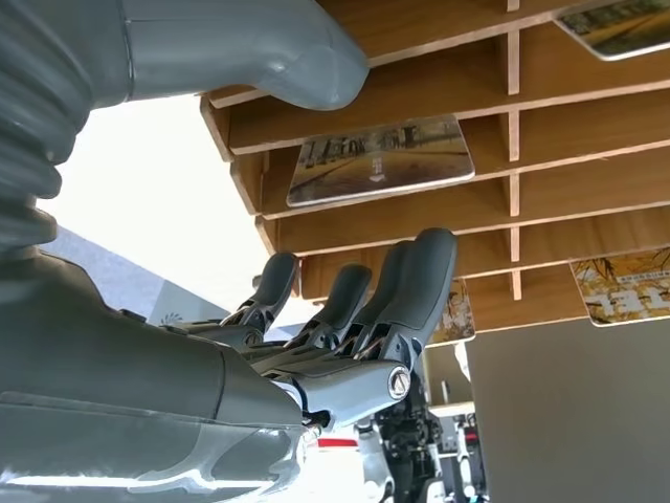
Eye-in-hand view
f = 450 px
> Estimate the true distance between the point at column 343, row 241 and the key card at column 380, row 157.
roughly 5.7 centimeters
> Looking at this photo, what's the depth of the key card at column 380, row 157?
roughly 14.4 centimeters
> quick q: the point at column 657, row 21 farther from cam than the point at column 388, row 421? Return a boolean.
false
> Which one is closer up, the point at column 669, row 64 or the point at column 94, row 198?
the point at column 669, row 64
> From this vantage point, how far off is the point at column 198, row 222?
roughly 39.3 centimeters
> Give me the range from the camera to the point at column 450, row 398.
roughly 247.6 centimeters
